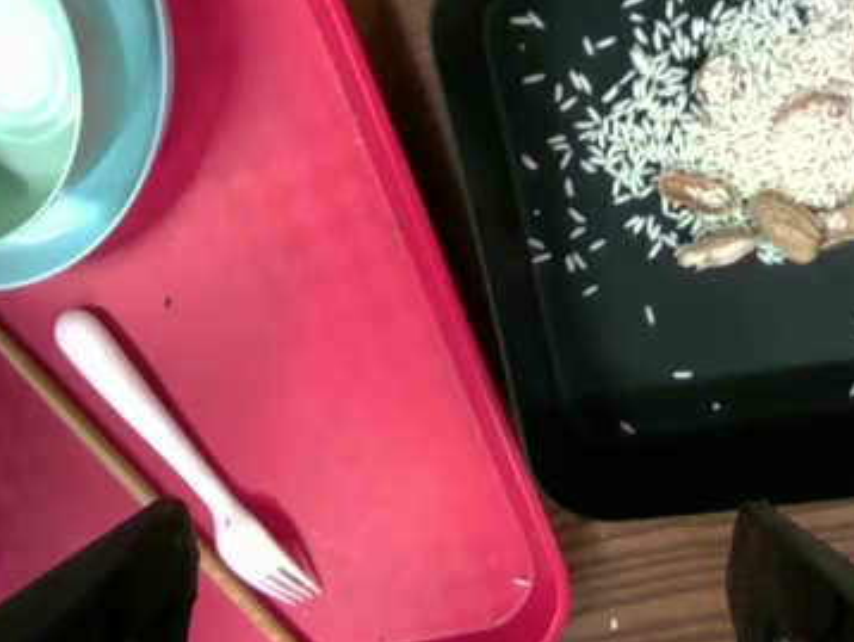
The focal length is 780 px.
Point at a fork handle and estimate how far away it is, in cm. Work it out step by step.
Location: (98, 359)
Endpoints: (65, 316), (225, 516)
Span in pixels = √((225 − 65)² + (516 − 316)²) = 256 px
Physical span ≈ 10.4 cm
Distance = focal length × physical span ÷ span in pixels = 780 × 10.4 ÷ 256 = 31.7 cm
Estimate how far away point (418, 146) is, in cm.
27.3
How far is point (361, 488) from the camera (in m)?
0.314
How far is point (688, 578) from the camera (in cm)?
30.2
